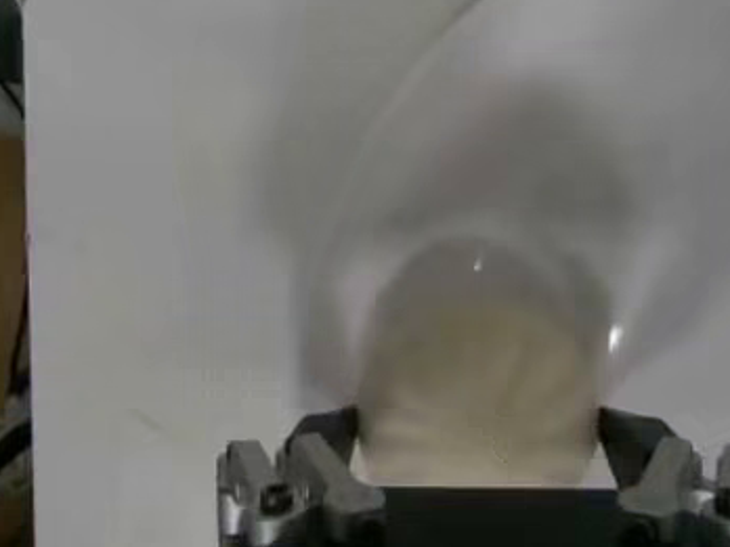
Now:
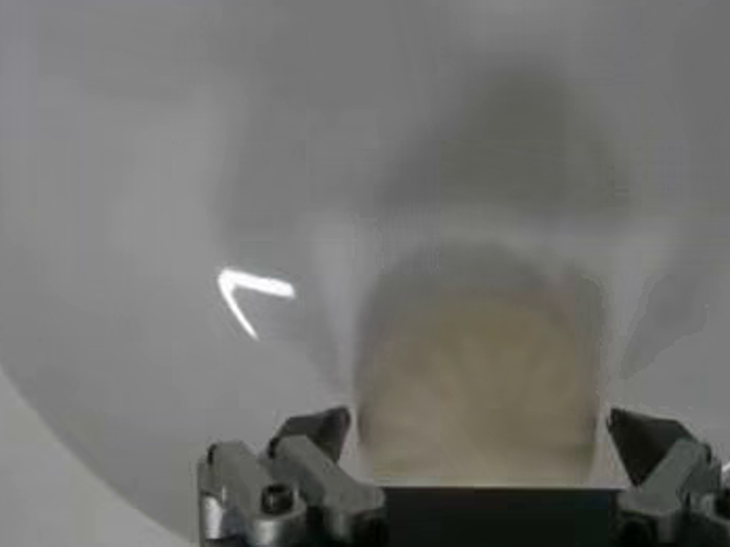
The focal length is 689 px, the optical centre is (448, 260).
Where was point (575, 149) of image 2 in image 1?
out of view
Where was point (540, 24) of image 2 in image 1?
out of view
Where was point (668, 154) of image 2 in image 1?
out of view
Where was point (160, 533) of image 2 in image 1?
out of view
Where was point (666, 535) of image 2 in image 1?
on the gripper
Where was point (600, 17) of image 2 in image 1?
out of view
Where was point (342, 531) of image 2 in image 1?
on the gripper
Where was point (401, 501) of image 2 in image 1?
on the gripper
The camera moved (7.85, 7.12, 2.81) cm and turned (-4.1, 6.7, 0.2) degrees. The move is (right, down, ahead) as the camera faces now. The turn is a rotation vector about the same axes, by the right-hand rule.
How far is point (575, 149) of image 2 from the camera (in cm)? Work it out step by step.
Match in image 1: out of view, so can't triangulate
Estimated depth ≈ 23.4 cm
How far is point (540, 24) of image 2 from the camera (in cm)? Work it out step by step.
Match in image 1: out of view, so can't triangulate
Estimated depth ≈ 22.6 cm
